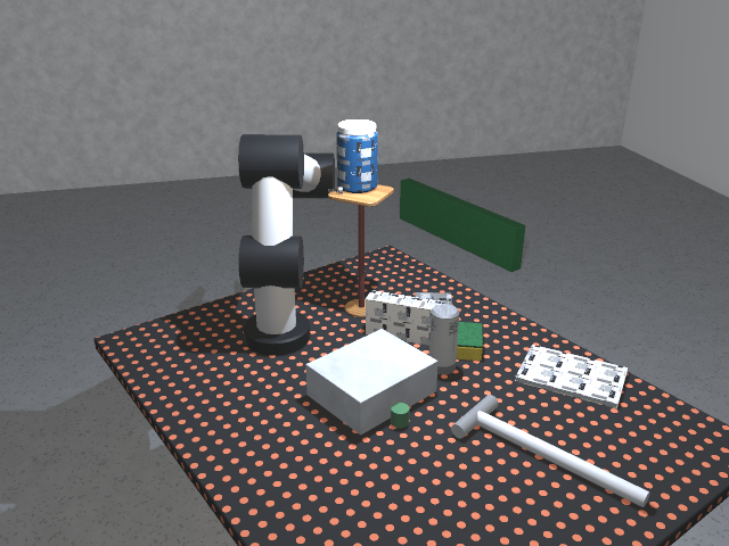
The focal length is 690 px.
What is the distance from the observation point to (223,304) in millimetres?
1597

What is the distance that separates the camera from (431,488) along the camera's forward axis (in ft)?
3.52

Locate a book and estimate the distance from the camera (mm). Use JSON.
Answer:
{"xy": [573, 375], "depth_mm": 1323}

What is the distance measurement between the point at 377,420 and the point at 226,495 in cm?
28.8

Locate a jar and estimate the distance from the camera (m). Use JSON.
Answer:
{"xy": [357, 156], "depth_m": 1.393}

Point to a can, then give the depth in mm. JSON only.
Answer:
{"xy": [444, 337], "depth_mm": 1300}

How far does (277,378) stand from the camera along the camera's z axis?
133.5 cm

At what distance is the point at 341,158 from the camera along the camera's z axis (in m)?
1.41

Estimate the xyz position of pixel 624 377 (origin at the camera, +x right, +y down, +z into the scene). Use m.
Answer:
(0.498, 0.199, 1.319)

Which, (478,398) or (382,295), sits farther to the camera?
(382,295)

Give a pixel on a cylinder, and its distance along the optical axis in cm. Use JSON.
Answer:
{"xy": [400, 415], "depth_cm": 119.0}

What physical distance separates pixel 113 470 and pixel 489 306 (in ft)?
4.17

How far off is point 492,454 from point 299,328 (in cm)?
49.1

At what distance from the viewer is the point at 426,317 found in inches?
55.51

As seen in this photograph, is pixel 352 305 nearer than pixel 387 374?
No

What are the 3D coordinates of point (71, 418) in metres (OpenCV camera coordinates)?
(-0.981, 0.486, 2.307)

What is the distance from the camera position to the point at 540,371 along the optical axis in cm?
133.6

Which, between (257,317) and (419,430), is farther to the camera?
(257,317)

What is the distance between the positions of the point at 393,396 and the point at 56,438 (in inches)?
58.29

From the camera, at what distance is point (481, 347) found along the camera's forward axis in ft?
4.50

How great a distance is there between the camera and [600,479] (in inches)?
41.85
